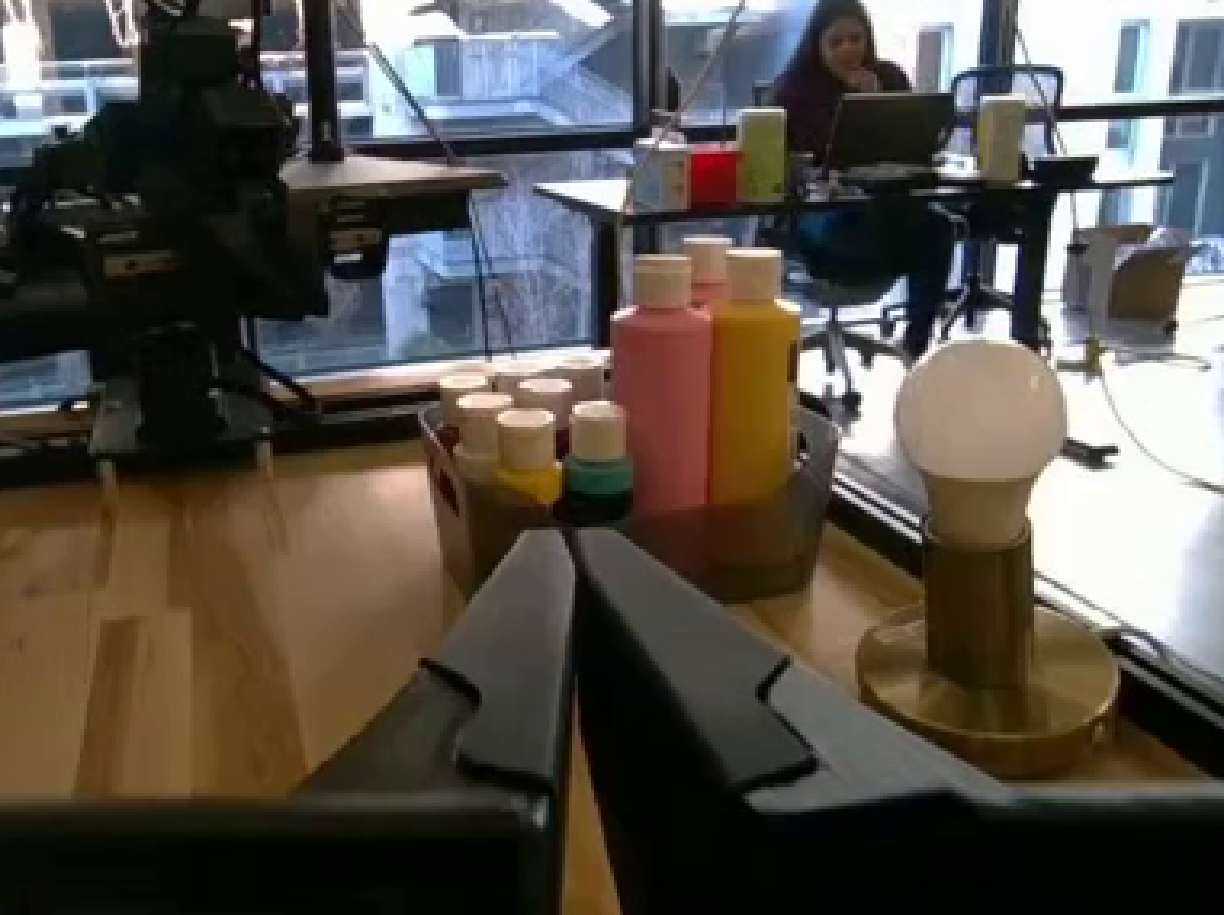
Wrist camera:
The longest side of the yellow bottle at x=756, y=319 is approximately 12.5 cm.
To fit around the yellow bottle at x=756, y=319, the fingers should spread 4.4 cm.
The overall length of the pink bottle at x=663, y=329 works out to 12.5 cm.
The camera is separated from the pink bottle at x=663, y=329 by 49.7 cm.
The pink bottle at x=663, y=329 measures 4.6 cm across.
